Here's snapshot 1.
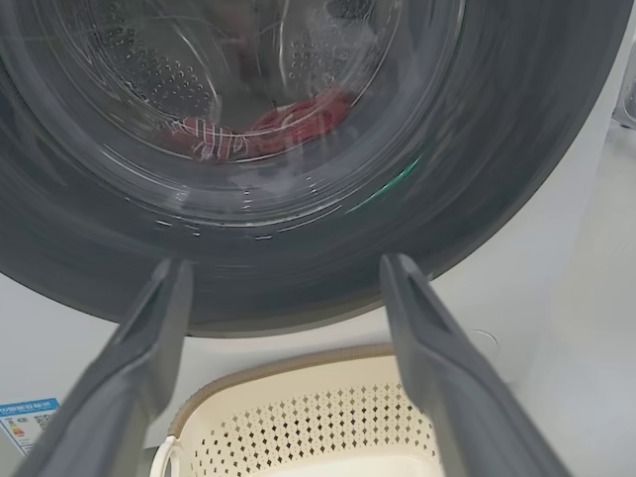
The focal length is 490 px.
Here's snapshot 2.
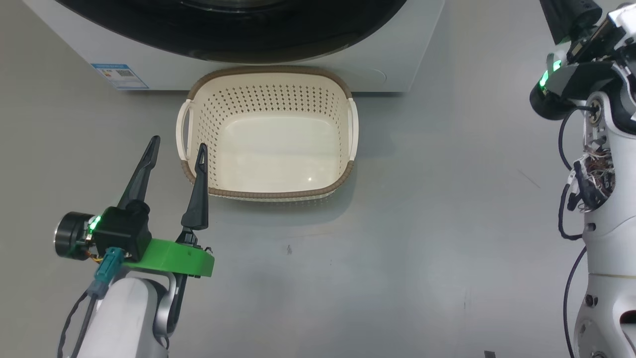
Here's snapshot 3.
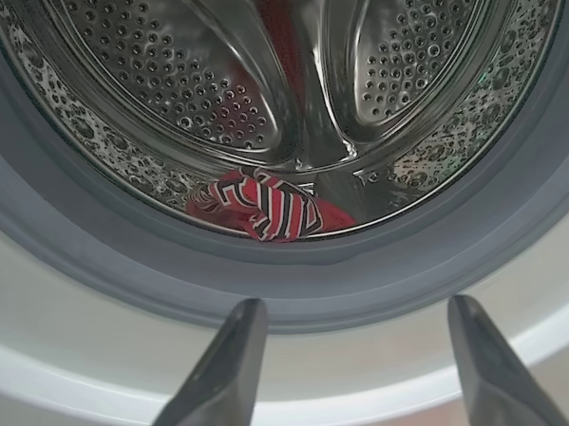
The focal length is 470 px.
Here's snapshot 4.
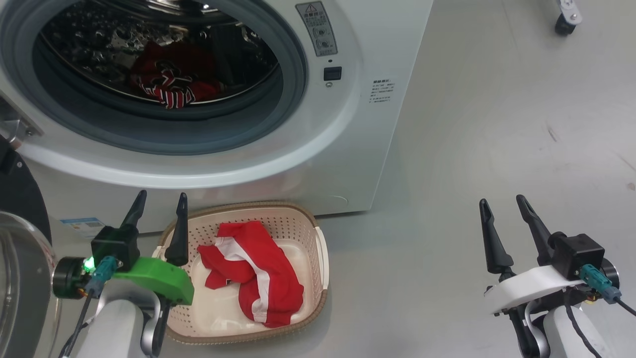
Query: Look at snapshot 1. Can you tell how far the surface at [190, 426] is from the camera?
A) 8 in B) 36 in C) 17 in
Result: C
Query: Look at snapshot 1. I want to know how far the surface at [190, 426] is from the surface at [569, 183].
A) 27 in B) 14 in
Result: B
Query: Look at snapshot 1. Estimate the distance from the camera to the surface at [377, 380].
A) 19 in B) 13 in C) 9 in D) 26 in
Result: A
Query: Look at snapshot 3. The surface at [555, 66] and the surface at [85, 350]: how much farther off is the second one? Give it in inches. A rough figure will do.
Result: 2 in
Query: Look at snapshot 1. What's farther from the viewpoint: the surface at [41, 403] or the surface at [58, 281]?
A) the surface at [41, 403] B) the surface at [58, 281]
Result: A
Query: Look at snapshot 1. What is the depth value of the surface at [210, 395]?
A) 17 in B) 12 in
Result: A
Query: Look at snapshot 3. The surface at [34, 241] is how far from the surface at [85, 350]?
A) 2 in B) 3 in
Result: B
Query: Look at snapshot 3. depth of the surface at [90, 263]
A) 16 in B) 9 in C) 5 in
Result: B
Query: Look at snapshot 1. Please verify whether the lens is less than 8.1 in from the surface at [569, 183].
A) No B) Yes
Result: A
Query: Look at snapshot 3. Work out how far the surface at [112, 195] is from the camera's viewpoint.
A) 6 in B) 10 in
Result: B
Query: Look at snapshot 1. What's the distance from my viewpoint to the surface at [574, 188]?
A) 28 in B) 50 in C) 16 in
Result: C
